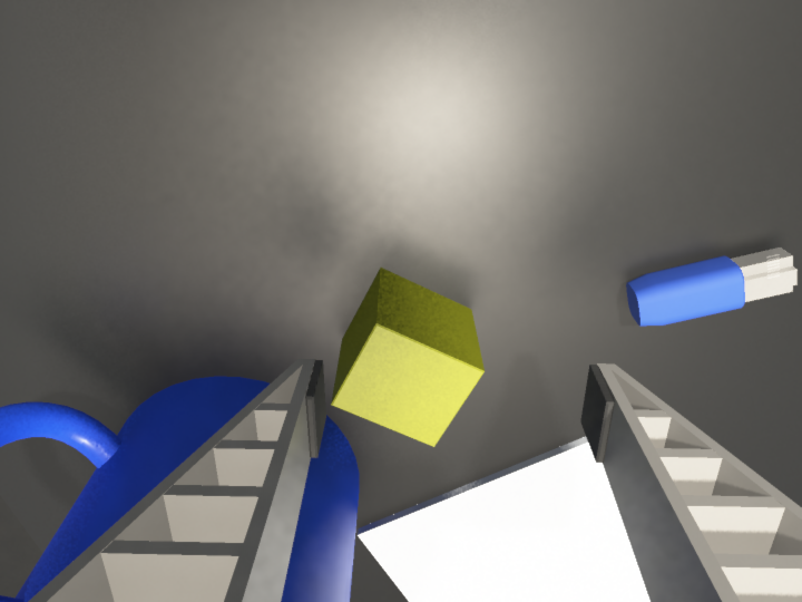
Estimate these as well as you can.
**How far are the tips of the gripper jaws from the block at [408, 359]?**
0.7 in.

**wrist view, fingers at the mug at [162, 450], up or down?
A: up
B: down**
B

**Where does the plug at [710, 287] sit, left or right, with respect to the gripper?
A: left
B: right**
B

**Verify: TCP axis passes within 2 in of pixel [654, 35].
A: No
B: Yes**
A

